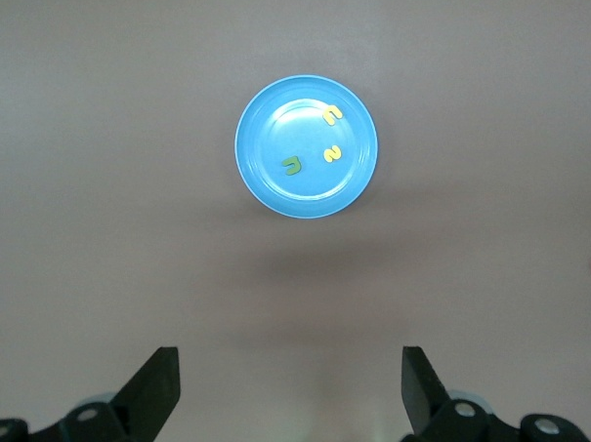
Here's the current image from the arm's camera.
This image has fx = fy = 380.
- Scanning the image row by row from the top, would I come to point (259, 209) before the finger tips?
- Yes.
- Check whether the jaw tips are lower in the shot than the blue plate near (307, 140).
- Yes.
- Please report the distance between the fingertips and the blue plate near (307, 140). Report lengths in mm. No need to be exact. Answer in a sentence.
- The gap from the gripper tips to the blue plate near (307, 140) is around 410 mm.
